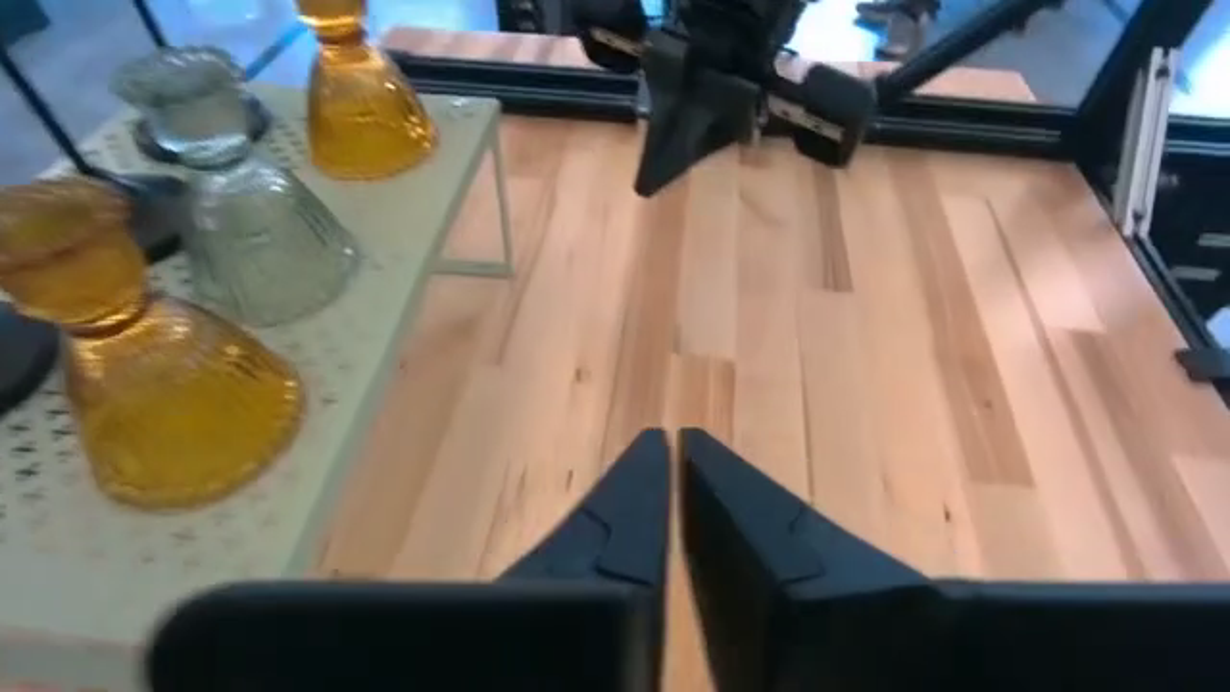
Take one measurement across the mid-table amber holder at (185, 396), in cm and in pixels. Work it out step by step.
Real span ≈ 10.6 cm
Edge pixels: (72, 179), (227, 490)
Span in pixels = sqrt((227 - 72)^2 + (490 - 179)^2) = 347 px
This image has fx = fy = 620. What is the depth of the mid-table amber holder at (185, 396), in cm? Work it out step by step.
Distance from the camera = focal length * real span / span in pixels = 620 * 10.6 / 347 = 18.9 cm
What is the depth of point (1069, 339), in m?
0.458
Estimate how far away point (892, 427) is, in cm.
40.7
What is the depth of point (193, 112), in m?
0.223
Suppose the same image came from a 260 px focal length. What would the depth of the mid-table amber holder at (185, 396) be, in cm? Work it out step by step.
Distance from the camera = focal length * real span / span in pixels = 260 * 10.6 / 347 = 7.9 cm
